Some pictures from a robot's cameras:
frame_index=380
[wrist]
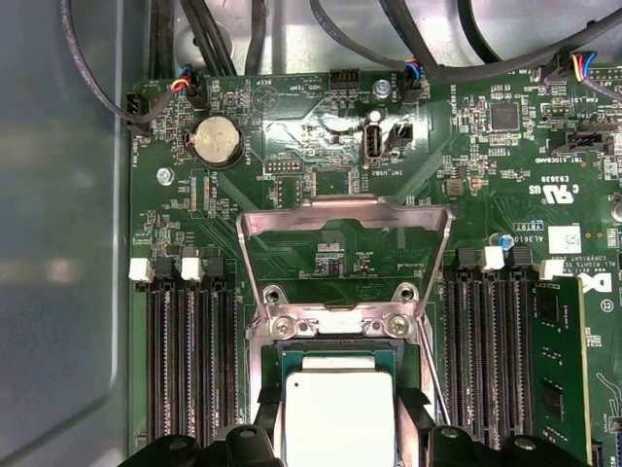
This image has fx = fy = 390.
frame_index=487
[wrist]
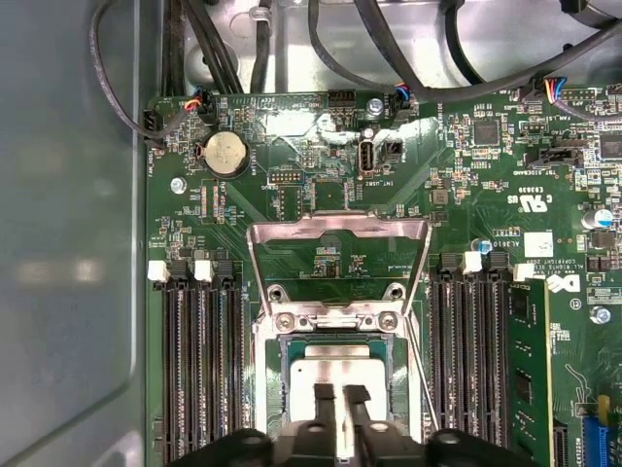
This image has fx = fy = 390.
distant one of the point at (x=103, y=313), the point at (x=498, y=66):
the point at (x=498, y=66)
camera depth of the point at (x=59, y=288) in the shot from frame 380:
12.7 cm
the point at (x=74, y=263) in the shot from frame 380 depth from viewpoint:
13.4 cm
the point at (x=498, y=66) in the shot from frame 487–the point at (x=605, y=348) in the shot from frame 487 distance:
14.4 cm
